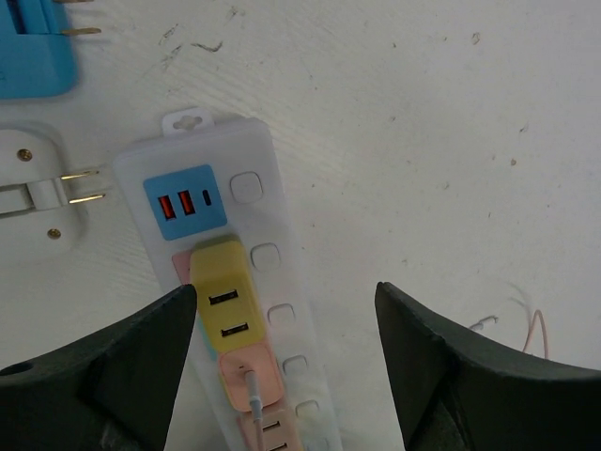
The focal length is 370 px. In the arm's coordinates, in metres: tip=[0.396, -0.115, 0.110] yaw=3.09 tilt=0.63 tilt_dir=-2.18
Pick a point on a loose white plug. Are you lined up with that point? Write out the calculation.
Loose white plug: pixel (38, 201)
Going straight down, the gripper lands at: (250, 239)
Gap right in the picture ~ -0.099 m
Gap up in the picture ~ 0.026 m
Picture right, in the arm's axes = (cos(yaw), sin(yaw)) = (cos(3.09), sin(3.09)) = (-0.999, 0.052)
Picture up, in the arm's axes = (-sin(yaw), cos(yaw)) = (-0.052, -0.999)
Move = gap right * picture right + gap up * picture up = -0.099 * (-0.999, 0.052) + 0.026 * (-0.052, -0.999) = (0.098, -0.031) m
New position = tip + move = (0.396, -0.115) + (0.098, -0.031) = (0.494, -0.146) m
Distance to move = sqrt(0.098**2 + (-0.031)**2) = 0.103 m
Lined up (within 0.02 m)? 0.103 >= 0.02, so no
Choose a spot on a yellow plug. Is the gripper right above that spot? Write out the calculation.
Yellow plug: pixel (226, 301)
Going straight down, the gripper lands at: (250, 239)
Gap right in the picture ~ -0.020 m
Gap up in the picture ~ -0.014 m
Picture right, in the arm's axes = (cos(yaw), sin(yaw)) = (cos(3.09), sin(3.09)) = (-0.999, 0.052)
Picture up, in the arm's axes = (-sin(yaw), cos(yaw)) = (-0.052, -0.999)
Move = gap right * picture right + gap up * picture up = -0.020 * (-0.999, 0.052) + (-0.014) * (-0.052, -0.999) = (0.021, 0.013) m
New position = tip + move = (0.396, -0.115) + (0.021, 0.013) = (0.417, -0.102) m
Distance to move = sqrt(0.021**2 + 0.013**2) = 0.025 m
Lined up (within 0.02 m)? 0.025 >= 0.02, so no
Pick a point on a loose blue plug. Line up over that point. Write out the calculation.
Loose blue plug: pixel (28, 48)
Going straight down, the gripper lands at: (250, 239)
Gap right in the picture ~ -0.089 m
Gap up in the picture ~ 0.094 m
Picture right, in the arm's axes = (cos(yaw), sin(yaw)) = (cos(3.09), sin(3.09)) = (-0.999, 0.052)
Picture up, in the arm's axes = (-sin(yaw), cos(yaw)) = (-0.052, -0.999)
Move = gap right * picture right + gap up * picture up = -0.089 * (-0.999, 0.052) + 0.094 * (-0.052, -0.999) = (0.084, -0.099) m
New position = tip + move = (0.396, -0.115) + (0.084, -0.099) = (0.480, -0.214) m
Distance to move = sqrt(0.084**2 + (-0.099)**2) = 0.130 m
Already lined up (within 0.02 m)? 0.130 >= 0.02, so no
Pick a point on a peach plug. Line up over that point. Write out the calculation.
Peach plug: pixel (269, 374)
Going straight down, the gripper lands at: (250, 239)
Gap right in the picture ~ 0.000 m
Gap up in the picture ~ -0.066 m
Picture right, in the arm's axes = (cos(yaw), sin(yaw)) = (cos(3.09), sin(3.09)) = (-0.999, 0.052)
Picture up, in the arm's axes = (-sin(yaw), cos(yaw)) = (-0.052, -0.999)
Move = gap right * picture right + gap up * picture up = 0.000 * (-0.999, 0.052) + (-0.066) * (-0.052, -0.999) = (0.003, 0.066) m
New position = tip + move = (0.396, -0.115) + (0.003, 0.066) = (0.399, -0.049) m
Distance to move = sqrt(0.003**2 + 0.066**2) = 0.066 m
Already lined up (within 0.02 m)? 0.066 >= 0.02, so no
